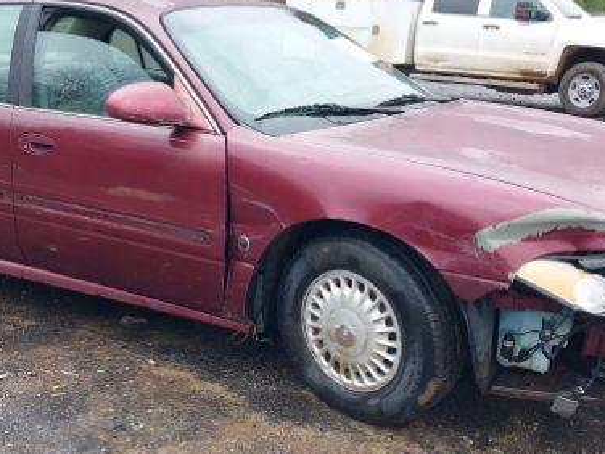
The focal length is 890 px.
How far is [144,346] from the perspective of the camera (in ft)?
13.7

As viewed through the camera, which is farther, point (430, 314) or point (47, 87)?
point (47, 87)

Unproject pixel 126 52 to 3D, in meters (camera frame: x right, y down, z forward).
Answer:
(-0.79, -0.78, 3.98)

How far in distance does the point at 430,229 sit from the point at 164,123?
46.8 inches

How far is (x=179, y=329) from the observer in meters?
4.41

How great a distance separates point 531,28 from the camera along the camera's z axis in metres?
13.9

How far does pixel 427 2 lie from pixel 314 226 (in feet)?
39.5

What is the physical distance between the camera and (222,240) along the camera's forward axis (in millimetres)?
3597

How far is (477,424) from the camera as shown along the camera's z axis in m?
3.53

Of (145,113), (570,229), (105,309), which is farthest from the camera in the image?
(105,309)

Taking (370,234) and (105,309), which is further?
(105,309)

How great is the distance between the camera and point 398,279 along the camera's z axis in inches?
127

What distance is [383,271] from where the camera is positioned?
325cm

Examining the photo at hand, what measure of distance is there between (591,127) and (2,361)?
2898 mm

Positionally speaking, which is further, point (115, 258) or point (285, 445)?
point (115, 258)

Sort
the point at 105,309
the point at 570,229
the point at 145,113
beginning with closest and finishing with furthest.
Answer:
1. the point at 570,229
2. the point at 145,113
3. the point at 105,309

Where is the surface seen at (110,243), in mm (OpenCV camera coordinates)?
(-850, 75, 3905)

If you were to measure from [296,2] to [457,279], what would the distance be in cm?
1386

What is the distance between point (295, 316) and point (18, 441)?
3.81ft

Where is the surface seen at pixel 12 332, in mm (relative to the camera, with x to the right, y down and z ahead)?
(-1437, 521, 4338)

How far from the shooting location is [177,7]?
4.14 meters

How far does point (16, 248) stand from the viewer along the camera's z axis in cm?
427

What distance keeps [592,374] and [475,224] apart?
26.5 inches
